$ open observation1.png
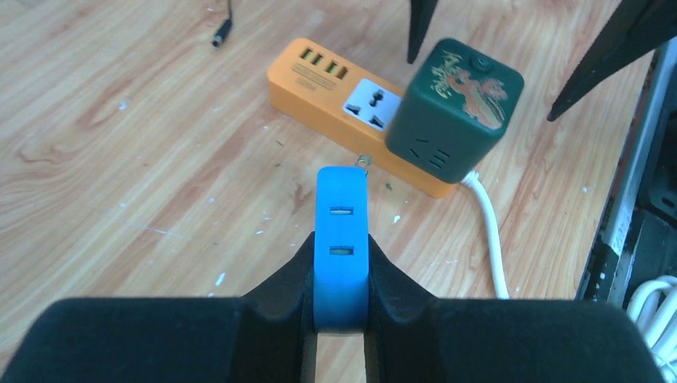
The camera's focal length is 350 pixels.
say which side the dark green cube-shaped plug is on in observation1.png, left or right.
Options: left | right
right
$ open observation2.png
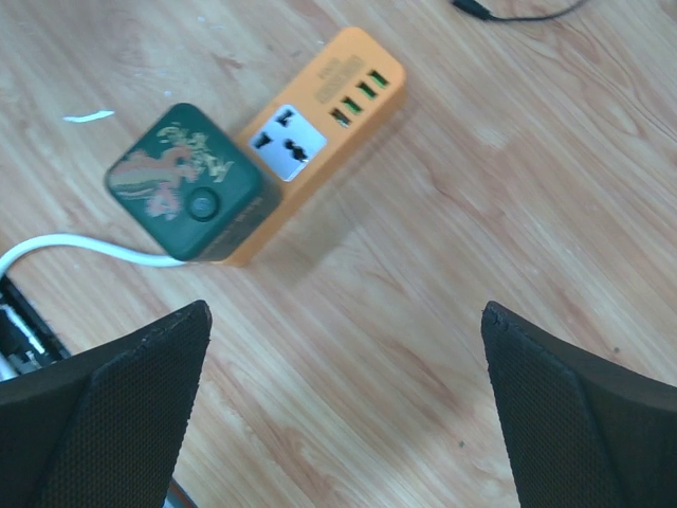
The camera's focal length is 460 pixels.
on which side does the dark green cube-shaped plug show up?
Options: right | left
left
